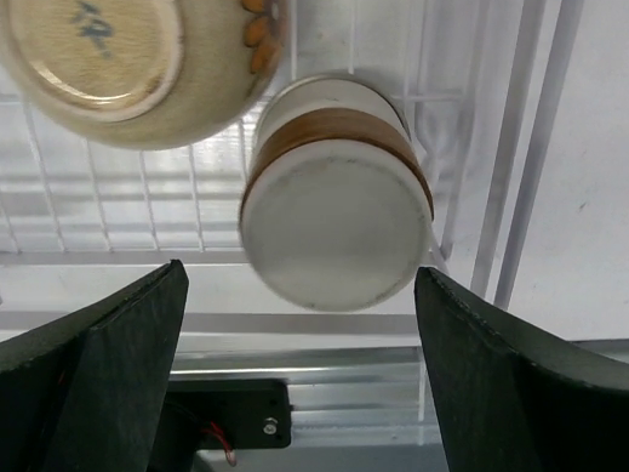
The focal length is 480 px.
how far is the upside-down tan-banded cup at (336, 209) from point (27, 107) in real life
No need to be exact. Don't use digits.
Answer: two hundred twenty millimetres
What's the distance between point (570, 61) and point (221, 286)? No need to be exact. Don't use digits.
Answer: two hundred fifty-five millimetres
Work out whether point (147, 422) or point (213, 94) is the more distant one.
Answer: point (213, 94)
Depth comparison between point (144, 443) and the upside-down tan-banded cup at (336, 209): which is farther?
Answer: the upside-down tan-banded cup at (336, 209)
Estimate the distance between the camera and point (27, 107). No need to be exact. Don't use digits.
Answer: two hundred seventy-two millimetres
Let me check the distance from point (213, 94) to point (49, 55). No need to be exact. Don't use digits.
Answer: fifty-four millimetres
